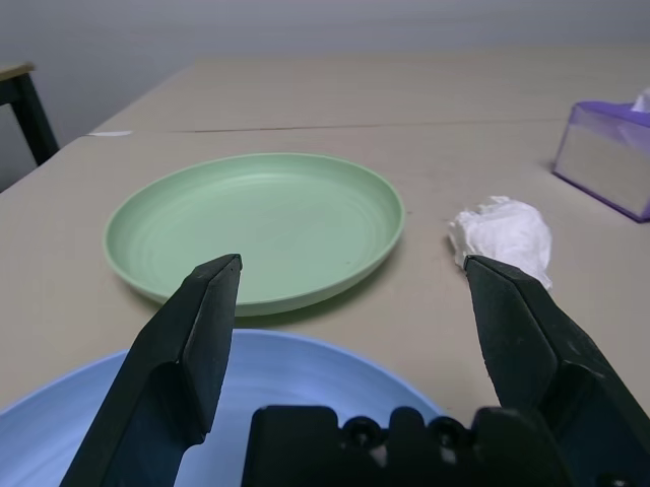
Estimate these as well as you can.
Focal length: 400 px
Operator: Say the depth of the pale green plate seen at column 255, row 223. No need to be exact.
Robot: Estimated at 12 in.
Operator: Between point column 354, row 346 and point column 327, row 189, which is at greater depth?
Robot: point column 327, row 189
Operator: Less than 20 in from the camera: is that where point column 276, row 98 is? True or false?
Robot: false
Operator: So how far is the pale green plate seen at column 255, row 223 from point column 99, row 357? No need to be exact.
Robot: roughly 5 in
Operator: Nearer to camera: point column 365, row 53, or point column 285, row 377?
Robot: Going with point column 285, row 377.
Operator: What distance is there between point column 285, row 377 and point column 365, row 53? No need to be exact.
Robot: Roughly 42 in in a straight line.
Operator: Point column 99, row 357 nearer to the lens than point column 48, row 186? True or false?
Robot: true
